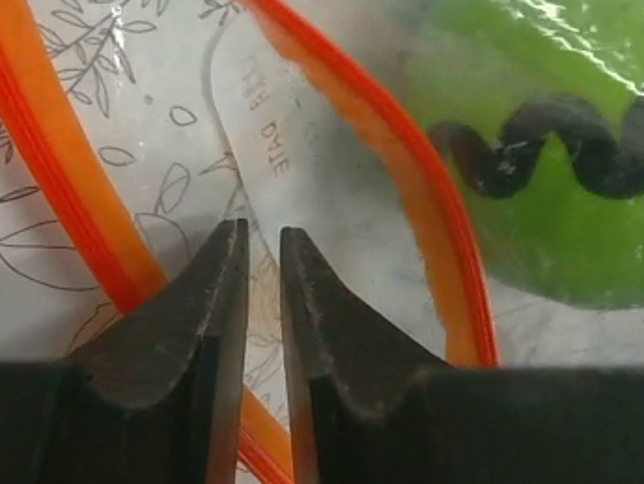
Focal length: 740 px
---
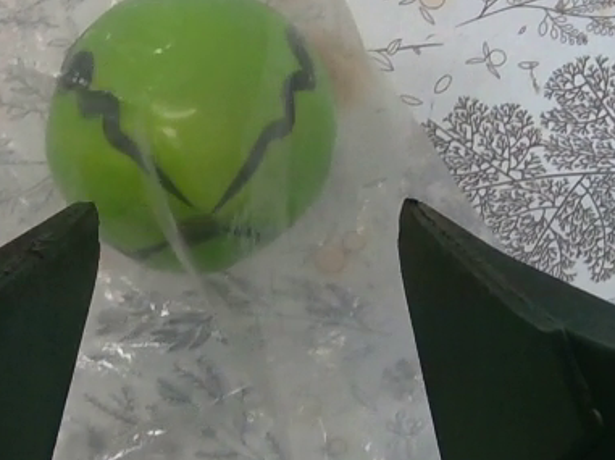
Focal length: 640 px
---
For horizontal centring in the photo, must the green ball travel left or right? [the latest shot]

right

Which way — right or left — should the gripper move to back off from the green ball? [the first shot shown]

left

